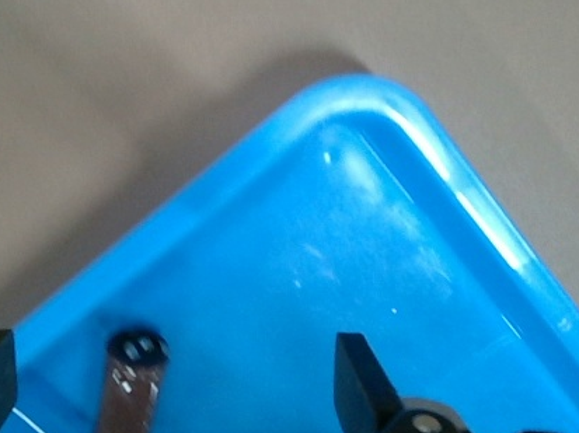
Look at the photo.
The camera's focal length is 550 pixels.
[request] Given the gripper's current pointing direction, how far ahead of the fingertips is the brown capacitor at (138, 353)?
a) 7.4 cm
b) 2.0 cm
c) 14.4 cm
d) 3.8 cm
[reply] a)
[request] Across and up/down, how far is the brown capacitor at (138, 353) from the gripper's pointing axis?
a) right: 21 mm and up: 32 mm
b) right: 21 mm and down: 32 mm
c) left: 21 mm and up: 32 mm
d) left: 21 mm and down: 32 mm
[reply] d)
